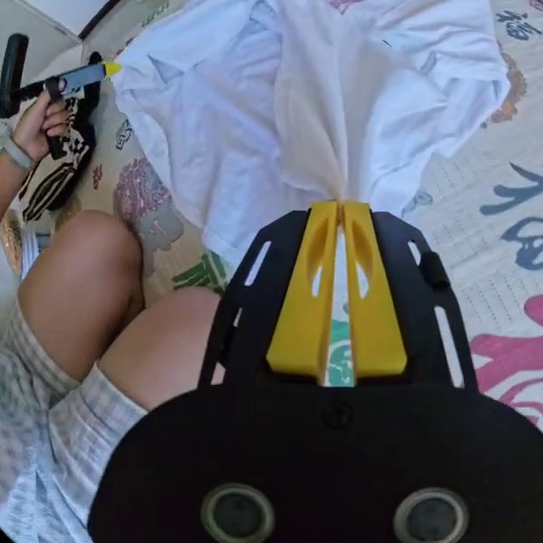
Question: Between pixel x=455, y=174 and pixel x=123, y=216, which is at greater depth?
Answer: It's pixel x=123, y=216.

Question: camera distance: pixel x=245, y=352 less than pixel x=529, y=402? Answer yes or no.
Answer: yes

Question: Depth reading at pixel x=284, y=347? Roughly is fine.
Answer: Depth: 7 cm.

Question: If I'm looking through this camera, how far away is pixel x=146, y=292? Roughly is fine.
Answer: Its depth is about 40 cm.

Question: Can you tell how far pixel x=457, y=196 is from the camera? Roughly is fine.
Answer: Approximately 20 cm.

